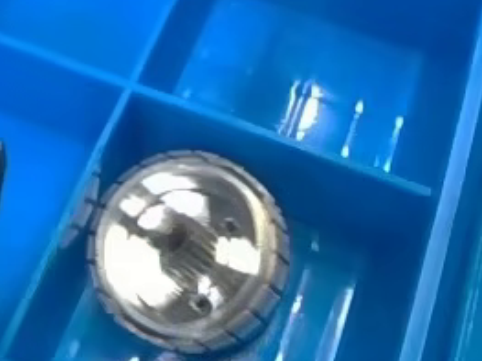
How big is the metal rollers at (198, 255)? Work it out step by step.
Actual size ≈ 3.5 cm
Endpoints: (98, 215), (283, 289)
Size in pixels = sqrt((283 - 98)^2 + (289 - 215)^2) = 199 px
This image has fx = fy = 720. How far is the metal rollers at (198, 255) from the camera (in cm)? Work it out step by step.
Depth = focal length * actual size / size in pixels = 720 * 3.5 / 199 = 12.7 cm
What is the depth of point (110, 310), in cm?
12.4
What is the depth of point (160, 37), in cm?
13.7
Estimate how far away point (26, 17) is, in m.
0.167
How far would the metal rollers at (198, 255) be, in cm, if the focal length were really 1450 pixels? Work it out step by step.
Depth = focal length * actual size / size in pixels = 1450 * 3.5 / 199 = 25.5 cm
